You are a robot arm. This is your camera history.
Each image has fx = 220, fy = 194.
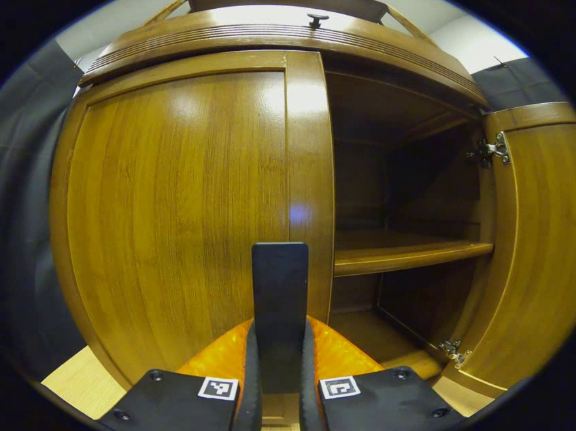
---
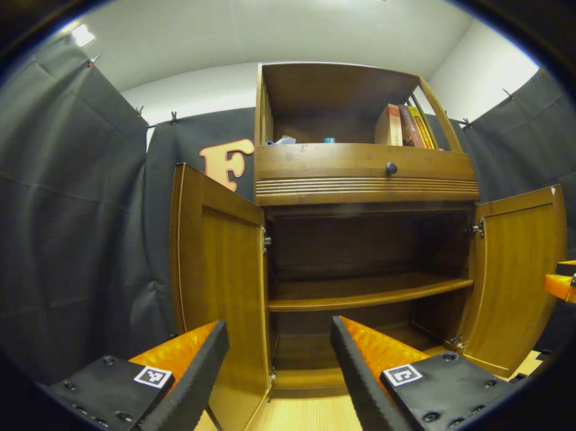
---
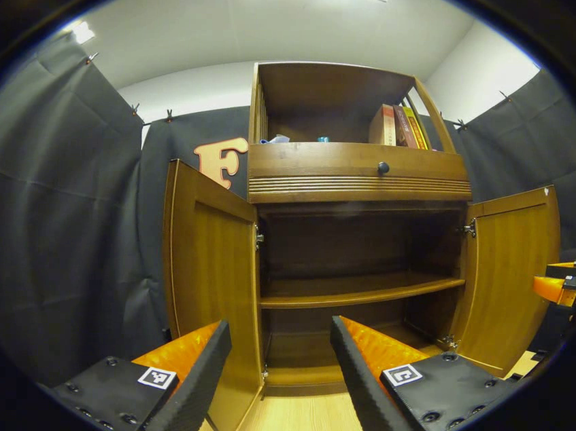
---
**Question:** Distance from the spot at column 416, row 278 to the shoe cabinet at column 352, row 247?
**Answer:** Roughly 27 cm

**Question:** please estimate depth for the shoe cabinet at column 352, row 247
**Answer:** Roughly 74 cm

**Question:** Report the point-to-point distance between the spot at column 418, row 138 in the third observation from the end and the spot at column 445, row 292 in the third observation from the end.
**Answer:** Roughly 35 cm

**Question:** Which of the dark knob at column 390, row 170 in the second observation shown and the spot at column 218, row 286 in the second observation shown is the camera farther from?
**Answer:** The dark knob at column 390, row 170 in the second observation shown

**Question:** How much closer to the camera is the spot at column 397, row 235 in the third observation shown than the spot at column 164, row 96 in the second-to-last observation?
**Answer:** 80 cm

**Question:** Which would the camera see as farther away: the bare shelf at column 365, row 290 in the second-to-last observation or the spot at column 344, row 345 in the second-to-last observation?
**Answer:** The bare shelf at column 365, row 290 in the second-to-last observation

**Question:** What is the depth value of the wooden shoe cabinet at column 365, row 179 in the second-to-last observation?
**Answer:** Roughly 43 cm

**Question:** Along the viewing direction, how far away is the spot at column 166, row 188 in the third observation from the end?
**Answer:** Roughly 15 cm

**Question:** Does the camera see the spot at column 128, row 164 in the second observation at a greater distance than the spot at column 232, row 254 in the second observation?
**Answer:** Yep

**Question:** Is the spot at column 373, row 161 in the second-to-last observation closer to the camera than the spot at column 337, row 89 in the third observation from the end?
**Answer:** Nope

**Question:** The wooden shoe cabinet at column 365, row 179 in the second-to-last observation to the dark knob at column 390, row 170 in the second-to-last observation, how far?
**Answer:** Roughly 6 cm

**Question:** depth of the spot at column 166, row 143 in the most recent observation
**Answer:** Roughly 101 cm

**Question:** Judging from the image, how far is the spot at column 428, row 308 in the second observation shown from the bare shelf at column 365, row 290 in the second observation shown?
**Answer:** Roughly 37 cm

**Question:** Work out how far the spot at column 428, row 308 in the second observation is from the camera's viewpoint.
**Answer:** Roughly 59 cm

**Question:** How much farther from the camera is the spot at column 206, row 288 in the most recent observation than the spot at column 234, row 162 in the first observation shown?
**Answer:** 5 cm

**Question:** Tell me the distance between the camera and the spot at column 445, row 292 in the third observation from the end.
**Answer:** Roughly 30 cm

